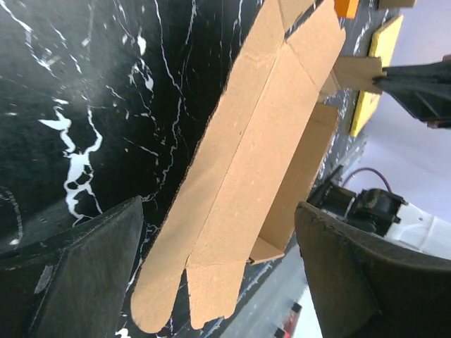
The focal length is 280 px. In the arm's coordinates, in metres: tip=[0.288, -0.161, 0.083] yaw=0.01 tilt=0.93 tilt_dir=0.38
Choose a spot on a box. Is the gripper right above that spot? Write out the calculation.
Box: at (227, 201)
Going straight down, the gripper lands at: (191, 192)
Error right in the picture ≈ 0.035 m
Error up in the picture ≈ -0.029 m
Picture right, in the arm's axes = (cos(yaw), sin(yaw)) = (cos(0.01), sin(0.01)) = (1.000, 0.010)
Picture up, in the arm's axes = (-sin(yaw), cos(yaw)) = (-0.010, 1.000)
Move = error right · picture right + error up · picture up = 0.035 · (1.000, 0.010) + (-0.029) · (-0.010, 1.000) = (0.035, -0.029) m
Target = tip + move = (0.288, -0.161) + (0.035, -0.029) = (0.323, -0.190) m
Length of the move = √(0.035² + (-0.029)²) = 0.045 m
Lined up (within 0.02 m)? 0.045 ≥ 0.02, so no
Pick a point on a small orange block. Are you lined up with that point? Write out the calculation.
Small orange block: at (349, 12)
Going straight down, the gripper lands at: (191, 192)
Error right in the picture ≈ 0.266 m
Error up in the picture ≈ 0.079 m
Picture right, in the arm's axes = (cos(yaw), sin(yaw)) = (cos(0.01), sin(0.01)) = (1.000, 0.010)
Picture up, in the arm's axes = (-sin(yaw), cos(yaw)) = (-0.010, 1.000)
Move = error right · picture right + error up · picture up = 0.266 · (1.000, 0.010) + 0.079 · (-0.010, 1.000) = (0.265, 0.082) m
Target = tip + move = (0.288, -0.161) + (0.265, 0.082) = (0.553, -0.079) m
Length of the move = √(0.265² + 0.082²) = 0.277 m
Lined up (within 0.02 m)? 0.277 ≥ 0.02, so no
